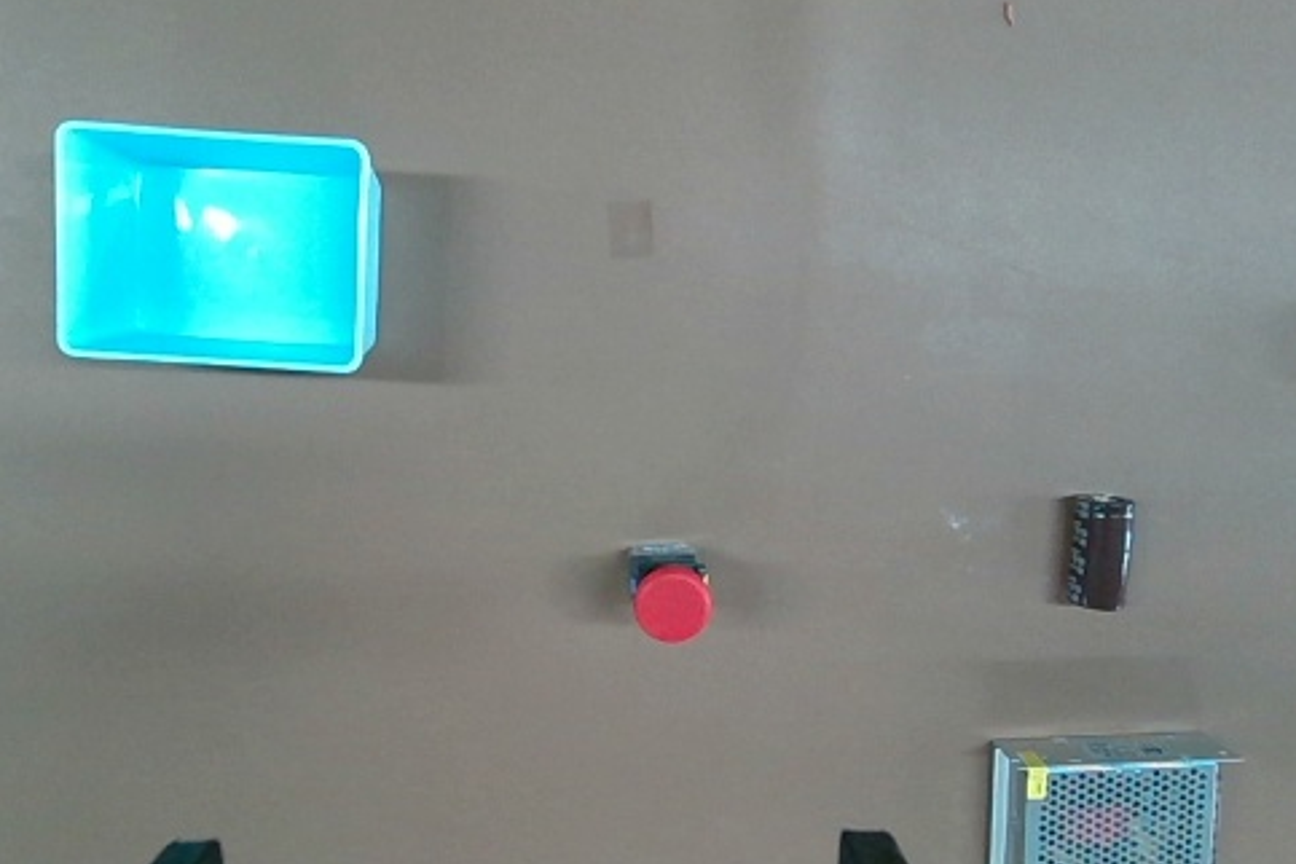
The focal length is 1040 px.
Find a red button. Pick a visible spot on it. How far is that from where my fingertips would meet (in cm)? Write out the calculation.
Where the fingertips would meet: pixel (538, 861), depth ≈ 16.4 cm
Red button: pixel (677, 602), depth ≈ 52.3 cm
Forward = object depth − fingertip depth = 52.3 − 16.4 = 35.9 cm
Right of the fingertips ≈ 4.7 cm
Down from the fingertips ≈ 0.5 cm
Distance = √(forward² + right² + down²) = √(35.9² + 4.7² + 0.5²) = 36.2 cm
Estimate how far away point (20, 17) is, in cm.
53.4
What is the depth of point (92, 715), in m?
0.592
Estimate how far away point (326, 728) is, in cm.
59.8
